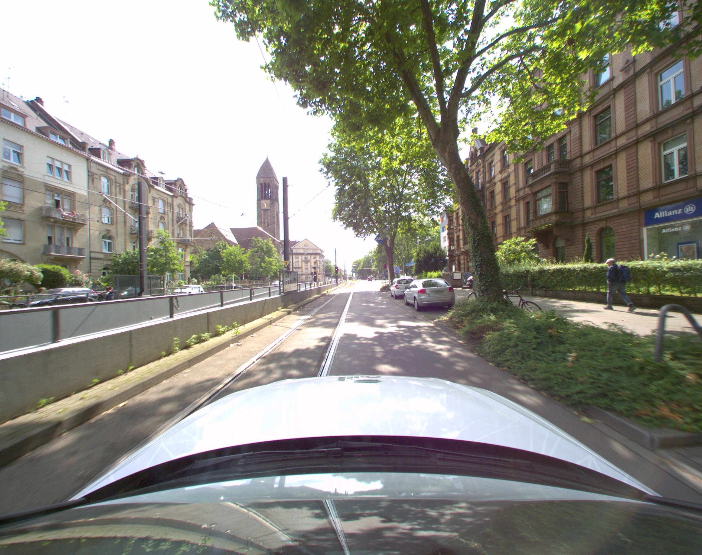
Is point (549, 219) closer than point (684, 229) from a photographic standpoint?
No

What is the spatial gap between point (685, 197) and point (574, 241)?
6503 millimetres

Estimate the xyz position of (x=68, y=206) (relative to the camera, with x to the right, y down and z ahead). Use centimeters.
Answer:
(-3100, -734, 2835)

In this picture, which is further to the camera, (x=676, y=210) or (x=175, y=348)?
(x=676, y=210)

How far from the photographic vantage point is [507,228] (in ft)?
91.8

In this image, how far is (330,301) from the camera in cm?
1790

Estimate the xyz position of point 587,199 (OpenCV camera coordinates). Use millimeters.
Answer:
(15950, -5193, 18056)

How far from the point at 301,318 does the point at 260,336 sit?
127 inches

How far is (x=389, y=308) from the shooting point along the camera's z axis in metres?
12.9

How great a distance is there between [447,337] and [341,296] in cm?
1686

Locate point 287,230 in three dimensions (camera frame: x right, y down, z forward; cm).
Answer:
(-375, -244, 1441)

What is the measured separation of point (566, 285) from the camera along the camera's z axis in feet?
40.9

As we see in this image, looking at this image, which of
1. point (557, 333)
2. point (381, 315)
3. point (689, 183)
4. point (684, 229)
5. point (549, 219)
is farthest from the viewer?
point (549, 219)

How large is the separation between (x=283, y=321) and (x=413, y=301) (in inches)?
238

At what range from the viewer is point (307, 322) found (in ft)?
30.7

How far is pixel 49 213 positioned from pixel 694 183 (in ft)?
157

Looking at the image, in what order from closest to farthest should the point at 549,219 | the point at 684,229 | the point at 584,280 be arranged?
the point at 584,280, the point at 684,229, the point at 549,219

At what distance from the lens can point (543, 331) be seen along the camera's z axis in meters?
4.56

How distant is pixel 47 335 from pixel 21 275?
16.5 metres

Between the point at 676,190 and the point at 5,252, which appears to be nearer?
the point at 676,190

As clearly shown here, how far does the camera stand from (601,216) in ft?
55.2

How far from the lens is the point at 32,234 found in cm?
2487

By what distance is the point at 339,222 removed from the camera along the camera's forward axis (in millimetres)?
33151
